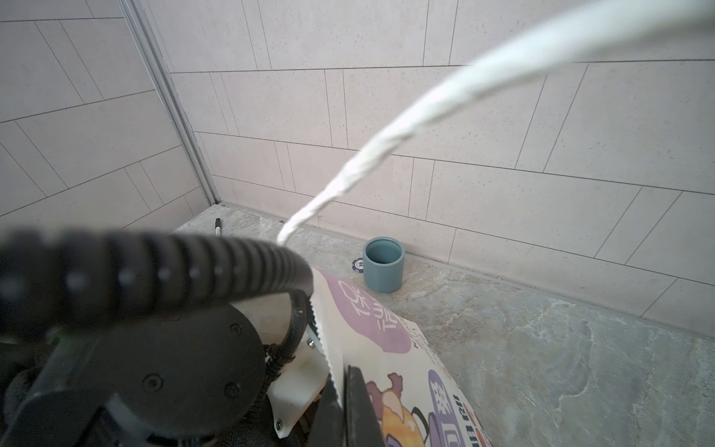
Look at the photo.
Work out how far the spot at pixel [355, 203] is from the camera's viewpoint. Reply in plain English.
Roughly 23.1 in from the viewpoint.

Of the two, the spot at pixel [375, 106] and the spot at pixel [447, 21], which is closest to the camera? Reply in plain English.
I'd say the spot at pixel [447, 21].

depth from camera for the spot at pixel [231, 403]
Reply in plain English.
Maybe 3.7 in.

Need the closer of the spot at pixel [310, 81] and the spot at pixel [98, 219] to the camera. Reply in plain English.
Going with the spot at pixel [310, 81].

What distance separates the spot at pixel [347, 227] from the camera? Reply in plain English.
Its depth is about 25.1 in.

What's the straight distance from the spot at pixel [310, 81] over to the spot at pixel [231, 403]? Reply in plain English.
Straight line: 20.1 in.

